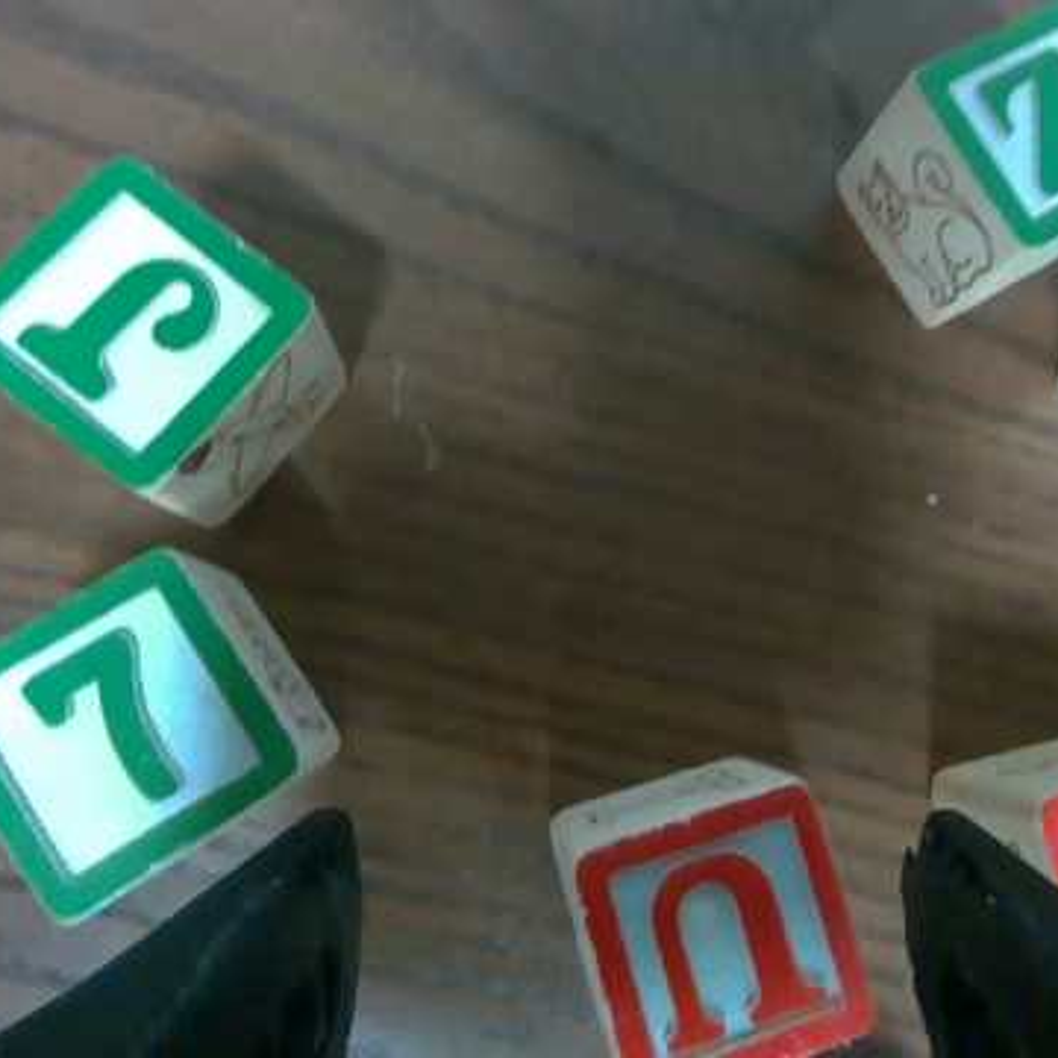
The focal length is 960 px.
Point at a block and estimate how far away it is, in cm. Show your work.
Position in the image: (127, 721)
Endpoints: (55, 609), (204, 838)
Apparent span = sqrt((204 - 55)^2 + (838 - 609)^2) = 273 px
Physical span: about 3.0 cm
Depth = focal length * physical span / apparent span = 960 * 3.0 / 273 = 10.5 cm
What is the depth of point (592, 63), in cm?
15.5
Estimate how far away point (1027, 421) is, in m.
0.157
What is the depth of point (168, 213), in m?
0.111
